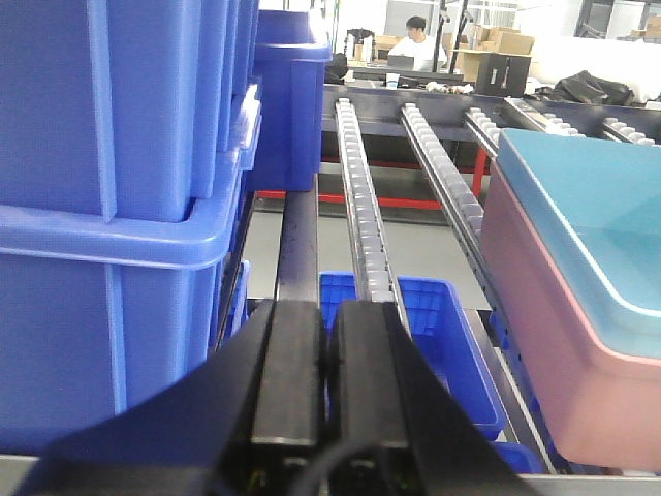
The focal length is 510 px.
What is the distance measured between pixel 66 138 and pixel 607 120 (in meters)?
1.31

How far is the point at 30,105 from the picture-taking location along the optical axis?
209 millimetres

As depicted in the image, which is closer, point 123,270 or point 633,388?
point 123,270

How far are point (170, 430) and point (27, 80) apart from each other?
18.4 centimetres

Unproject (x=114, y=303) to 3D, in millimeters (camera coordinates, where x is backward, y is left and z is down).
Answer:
(-248, 98, 37)

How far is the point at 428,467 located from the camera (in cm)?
6.5

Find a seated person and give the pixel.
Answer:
[415, 42]

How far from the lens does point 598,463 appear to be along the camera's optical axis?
34.8cm

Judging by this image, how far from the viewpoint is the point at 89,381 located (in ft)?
0.91

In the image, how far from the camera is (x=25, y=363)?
0.890ft

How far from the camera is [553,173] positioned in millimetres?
546

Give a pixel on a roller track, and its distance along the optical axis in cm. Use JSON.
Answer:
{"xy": [362, 197], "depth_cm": 67.7}

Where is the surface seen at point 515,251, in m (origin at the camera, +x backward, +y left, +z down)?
(-0.454, -0.173, 0.022)

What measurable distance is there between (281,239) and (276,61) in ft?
0.64

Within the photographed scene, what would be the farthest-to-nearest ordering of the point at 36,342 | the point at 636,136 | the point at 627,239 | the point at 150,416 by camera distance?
1. the point at 636,136
2. the point at 627,239
3. the point at 36,342
4. the point at 150,416

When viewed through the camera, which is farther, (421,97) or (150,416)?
(421,97)

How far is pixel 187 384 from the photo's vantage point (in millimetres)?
81

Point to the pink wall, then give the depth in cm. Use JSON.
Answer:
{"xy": [537, 311], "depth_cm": 40.1}

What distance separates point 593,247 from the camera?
57.0cm

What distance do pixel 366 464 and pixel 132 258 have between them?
17.8 cm
